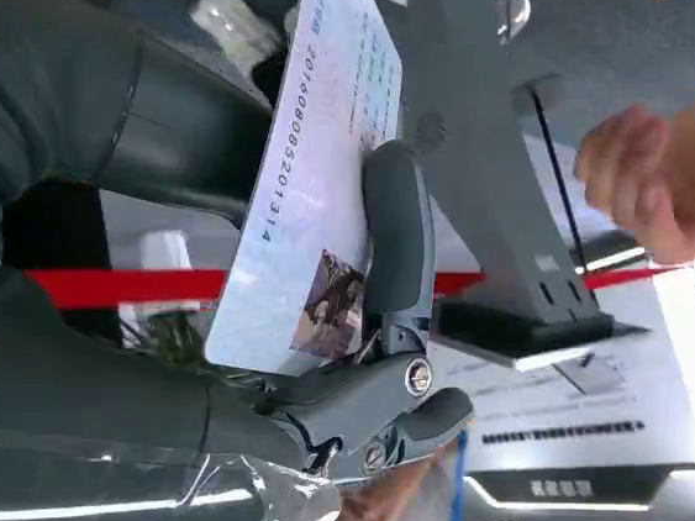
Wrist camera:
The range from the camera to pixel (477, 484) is 6.291 metres.
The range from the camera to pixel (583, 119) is 2.592 metres.
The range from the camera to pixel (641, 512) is 4.901 metres.
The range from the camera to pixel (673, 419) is 4.863 metres.
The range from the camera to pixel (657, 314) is 5.037 metres.
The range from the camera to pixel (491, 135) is 1.163 metres.
